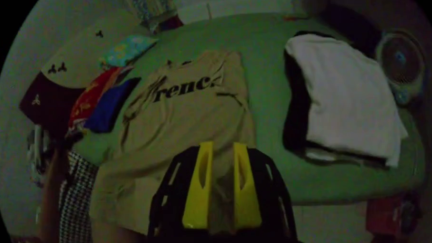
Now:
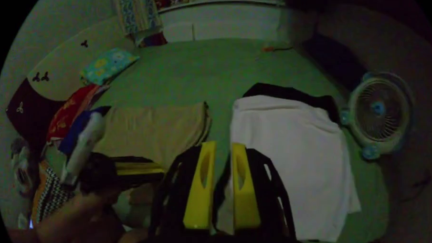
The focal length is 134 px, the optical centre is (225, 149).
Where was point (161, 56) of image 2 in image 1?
[181, 35]
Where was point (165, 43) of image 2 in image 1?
[181, 25]
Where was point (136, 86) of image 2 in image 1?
[165, 58]
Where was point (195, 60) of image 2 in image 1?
[222, 31]
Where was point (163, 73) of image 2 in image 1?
[192, 44]
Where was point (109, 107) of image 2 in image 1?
[139, 80]
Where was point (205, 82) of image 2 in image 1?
[241, 44]
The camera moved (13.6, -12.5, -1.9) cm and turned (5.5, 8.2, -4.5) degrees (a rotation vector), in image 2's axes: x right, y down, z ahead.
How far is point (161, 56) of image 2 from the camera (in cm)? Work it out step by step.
In image 1: (181, 35)
Lens distortion: too large to triangulate
Depth: about 94.3 cm
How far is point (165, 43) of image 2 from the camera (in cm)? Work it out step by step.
In image 1: (181, 25)
Lens distortion: too large to triangulate
Depth: about 121.7 cm
